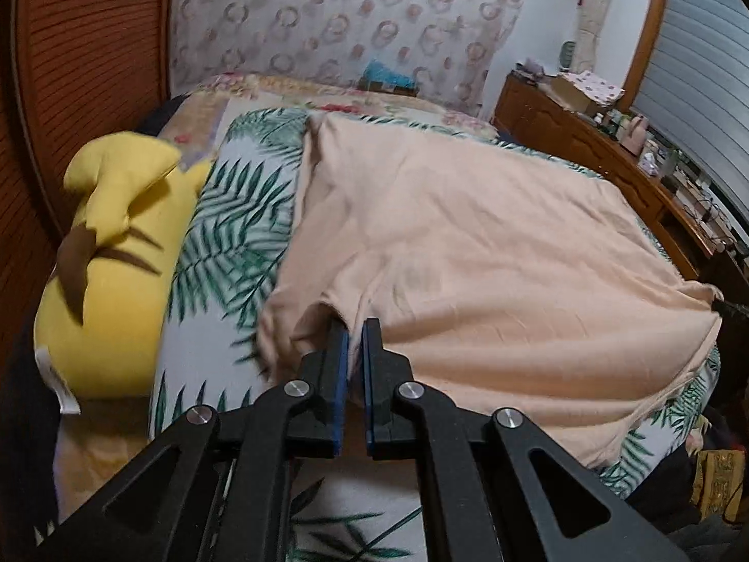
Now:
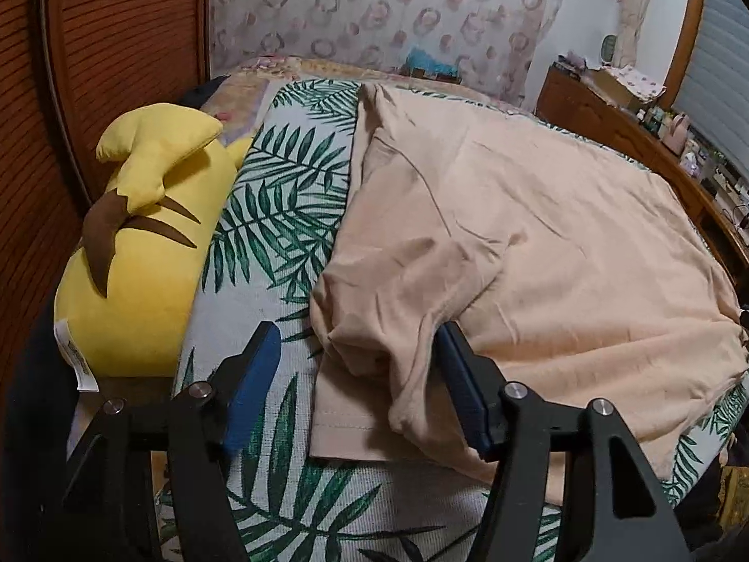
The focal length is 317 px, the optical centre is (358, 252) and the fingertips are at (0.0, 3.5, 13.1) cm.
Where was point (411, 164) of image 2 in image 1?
[348, 197]
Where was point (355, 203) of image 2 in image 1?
[296, 238]
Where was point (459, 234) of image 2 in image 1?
[390, 260]
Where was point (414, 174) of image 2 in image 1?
[350, 206]
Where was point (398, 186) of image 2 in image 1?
[335, 219]
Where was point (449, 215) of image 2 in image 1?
[382, 243]
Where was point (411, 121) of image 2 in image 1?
[351, 152]
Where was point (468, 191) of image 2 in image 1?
[403, 217]
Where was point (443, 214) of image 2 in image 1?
[376, 243]
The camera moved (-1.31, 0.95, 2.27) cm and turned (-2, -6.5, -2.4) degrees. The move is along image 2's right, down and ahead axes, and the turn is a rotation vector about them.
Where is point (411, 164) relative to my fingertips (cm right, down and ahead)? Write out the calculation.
Same point in image 1: (348, 197)
Lens distortion: too large to triangulate
Depth by eye: about 18.0 cm
Right of the camera: about 3.1 cm
Down from the camera: about -5.2 cm
Offset = (right, down, depth) - fingertips = (3.1, -5.2, 18.0) - (0.0, 3.5, 13.1) = (3.1, -8.7, 4.9) cm
Between the fingers? no
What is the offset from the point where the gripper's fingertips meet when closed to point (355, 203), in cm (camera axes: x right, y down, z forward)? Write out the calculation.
Same point in image 1: (296, 238)
Lens distortion: small
Corrected for the turn = (296, 238) rotated by (2, 6.5, 2.4) degrees = (333, 225)
Disparity in x = 333 - 355 = -22 px
Pixels from centre = 333 - 358 = -25 px
Depth = (focal length * move right - pixels from centre * move ahead) / disparity = (317 * (-1.31) - (-25) * 2.27) / (-22) = (-415.27 - (-56.75)) / (-22) = -358.52 / (-22) = 16.3 cm
Right of the camera = (x - centre x) * depth / focal length = (355 - 358) * 16.3 / 317 = -0.2 cm
Down from the camera = (y - centre y) * depth / focal length = (203 - 252) * 16.3 / 317 = -2.5 cm
Offset = (right, down, depth) - fingertips = (-0.2, -2.5, 16.3) - (0.0, 3.5, 13.1) = (-0.2, -6.0, 3.2) cm
Between the fingers? no
